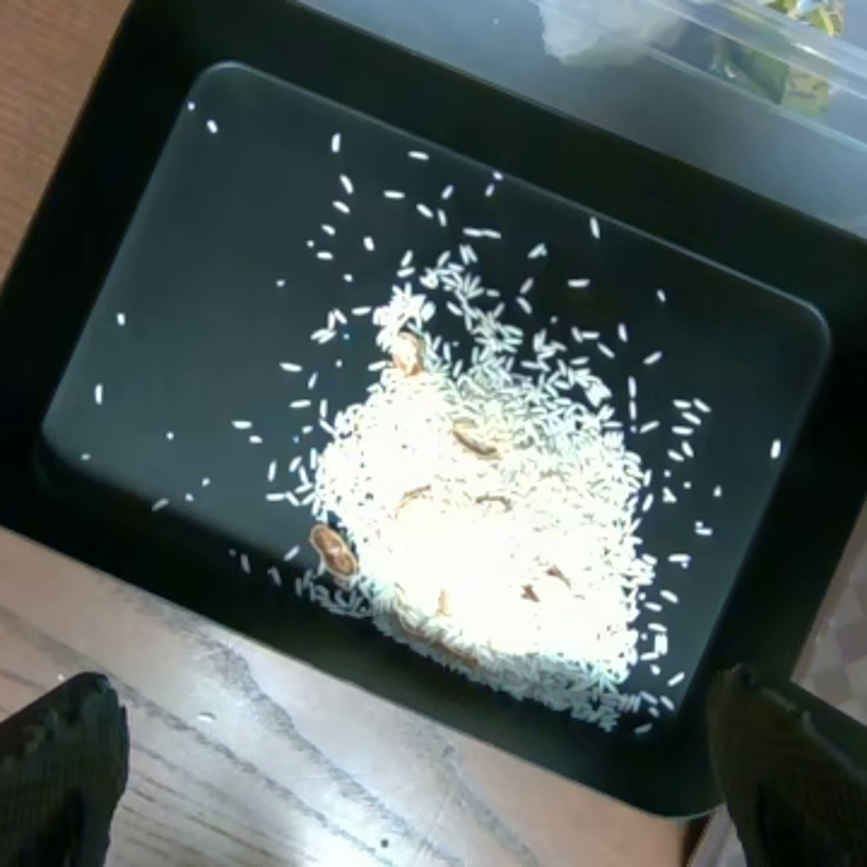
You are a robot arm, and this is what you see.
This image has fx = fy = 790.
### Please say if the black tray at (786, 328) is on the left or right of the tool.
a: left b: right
b

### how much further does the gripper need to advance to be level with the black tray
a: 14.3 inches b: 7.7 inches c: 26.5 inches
b

